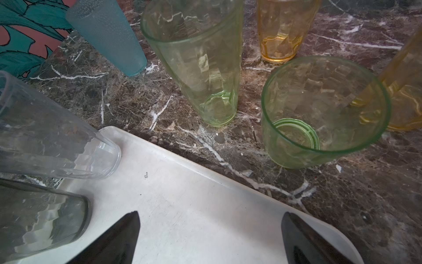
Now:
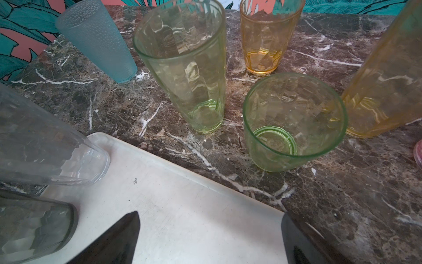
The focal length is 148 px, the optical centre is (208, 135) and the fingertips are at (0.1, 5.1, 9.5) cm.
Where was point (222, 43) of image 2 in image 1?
[239, 23]
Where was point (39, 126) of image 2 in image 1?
[54, 121]
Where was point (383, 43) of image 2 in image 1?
out of view
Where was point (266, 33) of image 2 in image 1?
[285, 16]
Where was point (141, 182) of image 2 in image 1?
[152, 176]
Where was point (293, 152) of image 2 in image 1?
[315, 147]
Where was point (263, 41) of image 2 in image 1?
[281, 25]
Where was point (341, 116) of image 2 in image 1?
[381, 104]
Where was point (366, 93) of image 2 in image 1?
[408, 79]
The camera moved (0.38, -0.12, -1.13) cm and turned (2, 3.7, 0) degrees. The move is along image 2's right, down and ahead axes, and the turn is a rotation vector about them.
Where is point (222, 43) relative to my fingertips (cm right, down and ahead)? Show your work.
Match in image 1: (239, 23)
Lens distortion: small
Without the rotation = (239, 23) rotated by (-2, -3.7, 0) degrees = (228, 32)
Shift in y = 32 - 43 = -11 px
Pixels from centre = 32 - 135 = -103 px
Depth = (focal length × move down - pixels from centre × move ahead) / shift = (148 × (-0.12) - (-103) × (-1.13)) / (-11) = (-17.76 - 116.39) / (-11) = -134.15 / (-11) = 12.2 cm
Right of the camera ≈ 1.2 cm
Down from the camera ≈ -7.1 cm
From the fingertips = (right, down, depth) - fingertips = (1.2, -7.1, 12.2) - (0.1, 5.1, 9.5) = (1.1, -12.2, 2.7) cm
If I closed now, would that point be between the fingertips? no
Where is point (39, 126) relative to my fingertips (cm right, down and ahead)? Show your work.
Match in image 1: (54, 121)
Lens distortion: small
Without the rotation = (54, 121) rotated by (-2, -3.7, 0) degrees = (33, 125)
Shift in x = 33 - 39 = -6 px, too small to triangulate
Estimated depth ≈ 15.3 cm
Right of the camera = (x - centre x) × depth / focal length = (39 - 208) × 15.3 / 148 = -17.5 cm
Down from the camera = (y - centre y) × depth / focal length = (126 - 135) × 15.3 / 148 = -0.9 cm
From the fingertips = (right, down, depth) - fingertips = (-17.5, -0.9, 15.3) - (0.1, 5.1, 9.5) = (-17.6, -6.0, 5.8) cm
If I closed now, would that point be between the fingertips? no
